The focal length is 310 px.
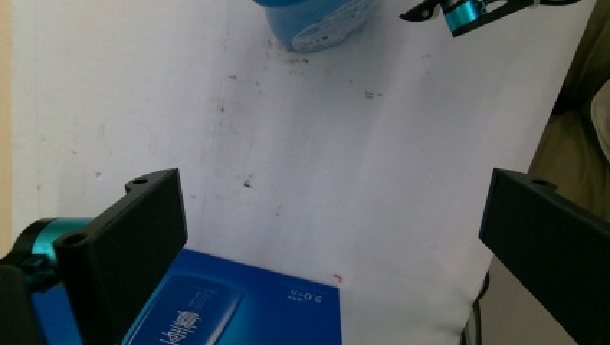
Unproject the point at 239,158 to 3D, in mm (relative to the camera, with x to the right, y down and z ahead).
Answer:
(-64, -13, 305)

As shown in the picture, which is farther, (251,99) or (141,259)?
(251,99)

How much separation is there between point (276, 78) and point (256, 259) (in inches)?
7.26

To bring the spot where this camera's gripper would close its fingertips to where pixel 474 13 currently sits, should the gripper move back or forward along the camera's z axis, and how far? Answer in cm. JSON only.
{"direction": "forward", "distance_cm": 3.2}

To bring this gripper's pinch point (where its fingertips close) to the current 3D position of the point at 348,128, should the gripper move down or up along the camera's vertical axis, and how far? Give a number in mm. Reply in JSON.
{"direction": "up", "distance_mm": 48}

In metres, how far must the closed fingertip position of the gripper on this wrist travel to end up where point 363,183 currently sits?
0.195

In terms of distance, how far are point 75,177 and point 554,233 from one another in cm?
38.6

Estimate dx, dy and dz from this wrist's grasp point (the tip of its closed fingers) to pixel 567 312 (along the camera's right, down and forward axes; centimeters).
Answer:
(4.9, 2.4, -4.4)

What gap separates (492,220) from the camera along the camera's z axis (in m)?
0.093

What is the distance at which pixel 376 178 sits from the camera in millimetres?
301

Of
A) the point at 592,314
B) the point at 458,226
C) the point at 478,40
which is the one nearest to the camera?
the point at 592,314

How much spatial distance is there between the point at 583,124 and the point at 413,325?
354mm

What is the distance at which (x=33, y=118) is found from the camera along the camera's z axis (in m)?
0.308

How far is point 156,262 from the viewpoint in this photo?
0.270 ft

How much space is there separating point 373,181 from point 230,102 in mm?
155

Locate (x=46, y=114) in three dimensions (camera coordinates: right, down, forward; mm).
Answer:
(-256, -58, 307)

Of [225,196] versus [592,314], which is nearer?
[592,314]

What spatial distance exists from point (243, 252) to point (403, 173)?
181 mm

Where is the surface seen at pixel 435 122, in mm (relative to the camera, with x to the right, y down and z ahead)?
(119, -46, 286)

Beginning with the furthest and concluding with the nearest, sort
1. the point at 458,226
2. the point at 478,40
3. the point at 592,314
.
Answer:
the point at 458,226 → the point at 478,40 → the point at 592,314

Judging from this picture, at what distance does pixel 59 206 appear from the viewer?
1.079ft

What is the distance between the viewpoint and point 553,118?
0.436 metres

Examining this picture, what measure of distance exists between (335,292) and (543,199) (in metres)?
0.272

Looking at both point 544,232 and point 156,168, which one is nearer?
point 544,232

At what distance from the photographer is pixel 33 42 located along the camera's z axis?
292 millimetres

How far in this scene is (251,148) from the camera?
0.991 ft

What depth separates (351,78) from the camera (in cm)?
28.2
